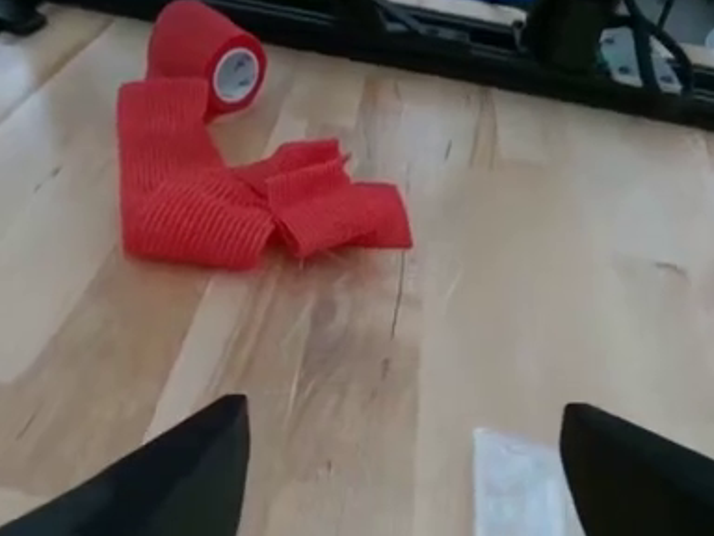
Prompt: The red bandage roll at <203, 49>, relative to the gripper: left side or right side?
Response: left

Prompt: vertical distance from gripper axis to the red bandage roll at <203, 49> (gripper frame)? Measure in cm.
Response: up 7.8 centimeters

Prompt: In the direction the gripper is pointing, how far off is the red bandage roll at <203, 49>? Measure in cm.
Response: 24.5 centimeters

